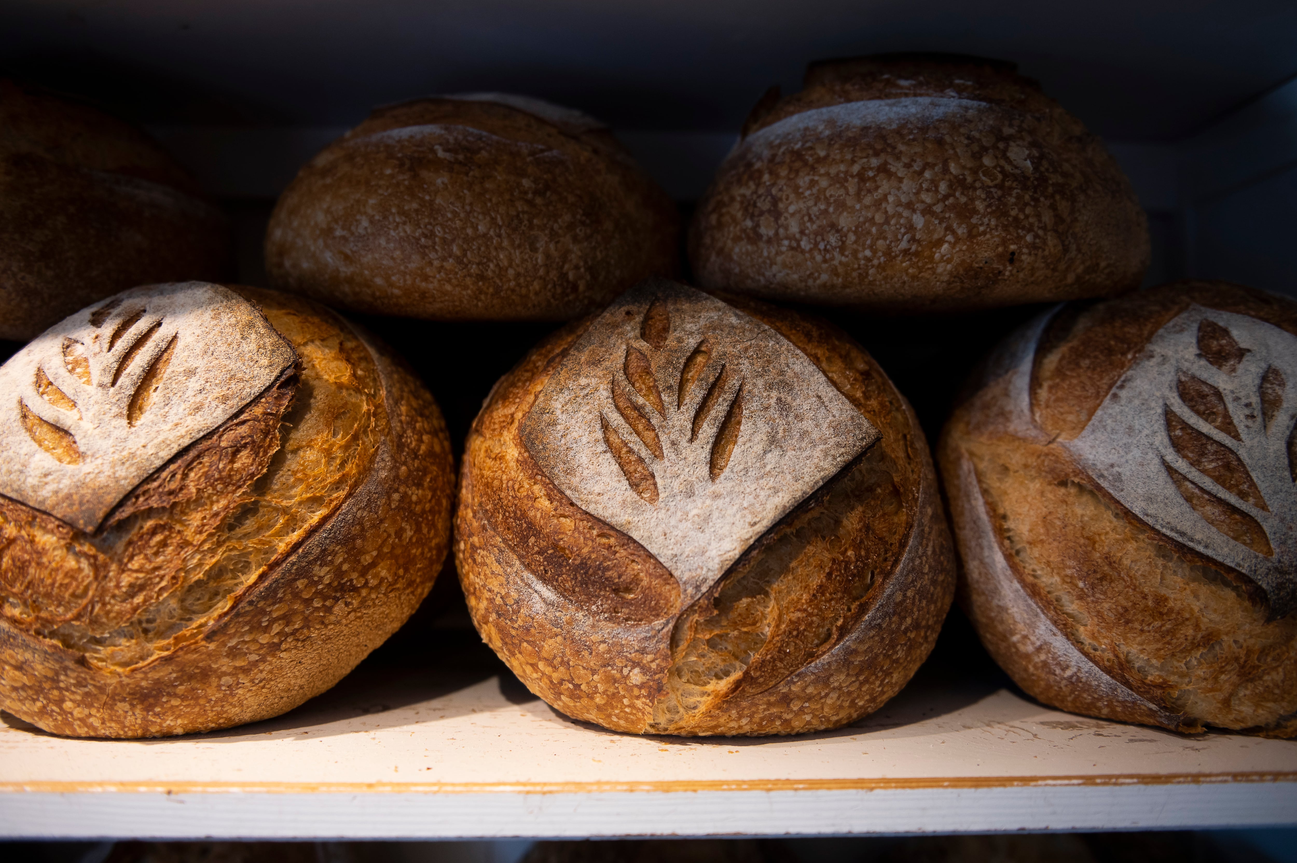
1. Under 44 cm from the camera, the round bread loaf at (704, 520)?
yes
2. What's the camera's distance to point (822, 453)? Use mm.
352 mm
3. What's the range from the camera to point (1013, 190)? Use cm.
37.8 cm
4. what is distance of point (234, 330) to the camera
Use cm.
36.6 cm
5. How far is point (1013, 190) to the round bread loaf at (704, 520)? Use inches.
8.5 in
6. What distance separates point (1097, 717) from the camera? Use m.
0.385 m
